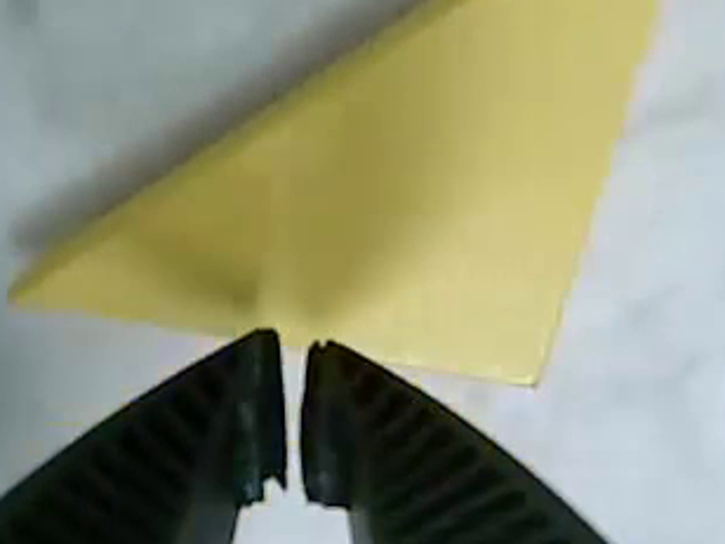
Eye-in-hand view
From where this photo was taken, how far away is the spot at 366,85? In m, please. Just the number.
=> 0.120
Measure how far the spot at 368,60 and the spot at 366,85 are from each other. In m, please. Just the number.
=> 0.003
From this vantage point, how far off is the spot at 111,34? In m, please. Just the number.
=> 0.123
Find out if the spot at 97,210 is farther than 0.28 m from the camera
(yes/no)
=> No.
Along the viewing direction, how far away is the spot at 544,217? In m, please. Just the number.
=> 0.131
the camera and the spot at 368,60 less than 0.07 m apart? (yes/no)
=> No.
